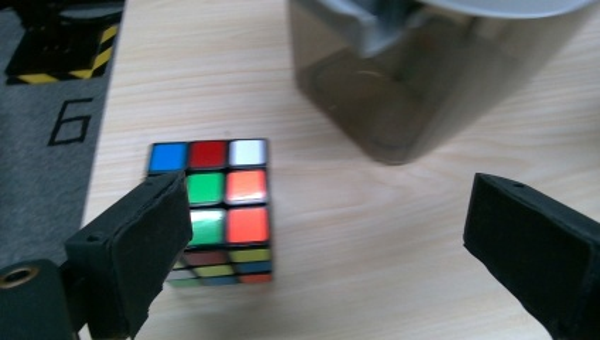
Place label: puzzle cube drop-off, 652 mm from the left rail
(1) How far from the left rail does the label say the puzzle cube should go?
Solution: 652 mm
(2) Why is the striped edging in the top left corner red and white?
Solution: It's actually yellow and black.
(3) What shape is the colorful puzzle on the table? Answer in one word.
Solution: Cube
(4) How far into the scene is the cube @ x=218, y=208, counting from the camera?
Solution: About 5.2 inches.
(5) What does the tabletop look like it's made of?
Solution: It seems to be made of light-colored wood or a wood-look laminate.
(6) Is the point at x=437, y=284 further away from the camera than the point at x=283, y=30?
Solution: Nope.
